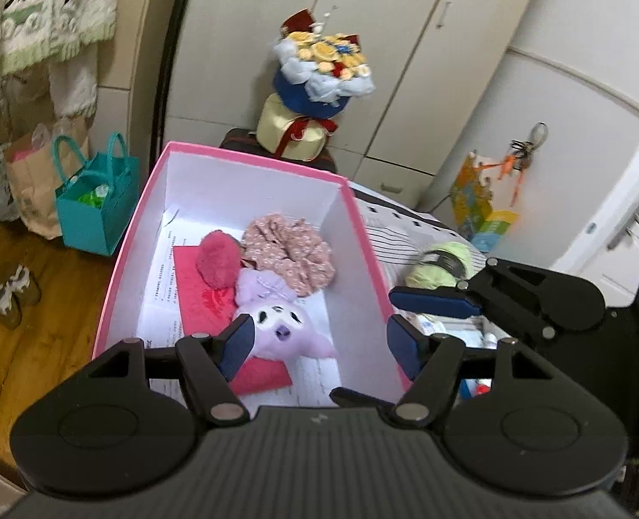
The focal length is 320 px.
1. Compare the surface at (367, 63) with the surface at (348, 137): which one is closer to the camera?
the surface at (367, 63)
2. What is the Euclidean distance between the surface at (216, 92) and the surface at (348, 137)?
about 47.6 cm
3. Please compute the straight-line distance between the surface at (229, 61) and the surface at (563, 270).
about 113.2 cm
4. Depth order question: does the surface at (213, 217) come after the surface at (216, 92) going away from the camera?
nope
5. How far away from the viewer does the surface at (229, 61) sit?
about 76.5 cm
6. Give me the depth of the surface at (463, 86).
about 93.3 cm
